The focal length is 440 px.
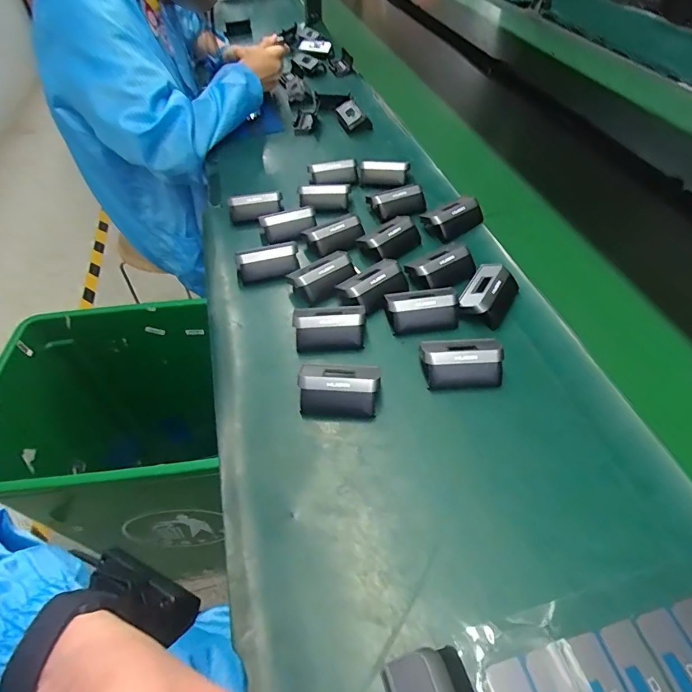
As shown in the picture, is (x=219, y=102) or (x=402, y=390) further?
(x=219, y=102)

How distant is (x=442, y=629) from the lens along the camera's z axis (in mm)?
288

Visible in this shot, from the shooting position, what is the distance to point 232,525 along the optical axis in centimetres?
33.3

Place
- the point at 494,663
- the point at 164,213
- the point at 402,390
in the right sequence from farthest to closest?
the point at 164,213 > the point at 402,390 > the point at 494,663

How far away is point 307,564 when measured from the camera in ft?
1.036

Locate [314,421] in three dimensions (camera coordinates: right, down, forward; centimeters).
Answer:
(-2.8, 6.8, 39.4)

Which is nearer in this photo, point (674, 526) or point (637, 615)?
point (637, 615)

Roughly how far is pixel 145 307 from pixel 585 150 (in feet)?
3.396

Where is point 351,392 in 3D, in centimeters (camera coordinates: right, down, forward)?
(0.5, 4.1, 38.8)

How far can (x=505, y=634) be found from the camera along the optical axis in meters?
0.284

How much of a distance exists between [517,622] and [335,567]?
12.5 cm

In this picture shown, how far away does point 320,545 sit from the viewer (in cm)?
32.4

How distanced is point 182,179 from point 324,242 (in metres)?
0.375

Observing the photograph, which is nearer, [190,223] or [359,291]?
[359,291]

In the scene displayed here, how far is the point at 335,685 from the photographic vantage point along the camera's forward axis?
27.1 centimetres

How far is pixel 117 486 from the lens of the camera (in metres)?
0.542

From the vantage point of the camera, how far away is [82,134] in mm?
765

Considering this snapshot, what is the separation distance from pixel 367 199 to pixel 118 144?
1.448 ft

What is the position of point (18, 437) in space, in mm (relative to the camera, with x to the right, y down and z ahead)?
(-656, 183, 879)

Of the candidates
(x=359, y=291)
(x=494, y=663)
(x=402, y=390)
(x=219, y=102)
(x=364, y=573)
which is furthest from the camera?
(x=219, y=102)

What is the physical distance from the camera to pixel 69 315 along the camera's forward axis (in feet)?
2.346

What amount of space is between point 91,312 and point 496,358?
2.084ft

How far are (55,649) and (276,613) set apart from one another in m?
0.131
